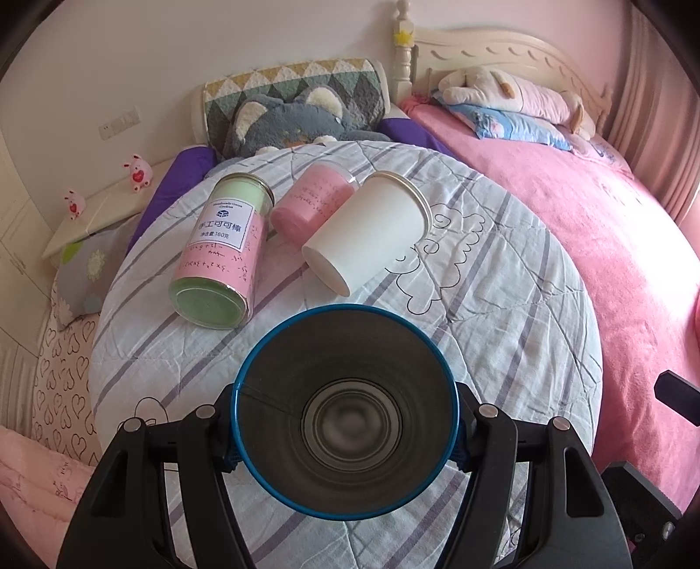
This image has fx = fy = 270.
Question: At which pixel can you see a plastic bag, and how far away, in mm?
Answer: can't see any plastic bag

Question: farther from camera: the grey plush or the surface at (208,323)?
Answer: grey plush

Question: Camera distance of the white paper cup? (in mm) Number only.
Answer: 194

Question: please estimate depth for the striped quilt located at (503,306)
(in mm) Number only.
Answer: 204

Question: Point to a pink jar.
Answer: (313,204)

